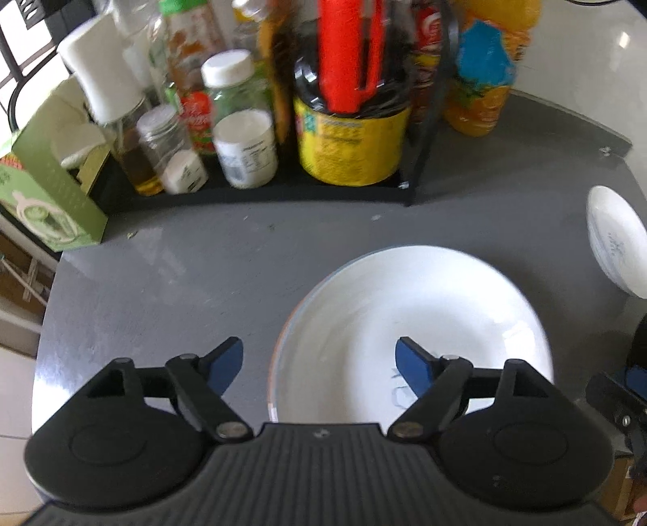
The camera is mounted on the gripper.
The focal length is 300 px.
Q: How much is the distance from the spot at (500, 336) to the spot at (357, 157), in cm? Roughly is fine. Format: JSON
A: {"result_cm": 18}
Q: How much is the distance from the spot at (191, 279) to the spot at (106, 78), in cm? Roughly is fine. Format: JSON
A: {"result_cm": 20}
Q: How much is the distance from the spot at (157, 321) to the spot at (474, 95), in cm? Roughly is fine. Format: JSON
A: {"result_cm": 41}
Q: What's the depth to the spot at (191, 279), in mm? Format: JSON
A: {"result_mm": 253}
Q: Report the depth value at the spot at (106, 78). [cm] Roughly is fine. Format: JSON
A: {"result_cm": 17}
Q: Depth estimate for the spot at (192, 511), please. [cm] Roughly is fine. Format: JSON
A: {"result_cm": 3}
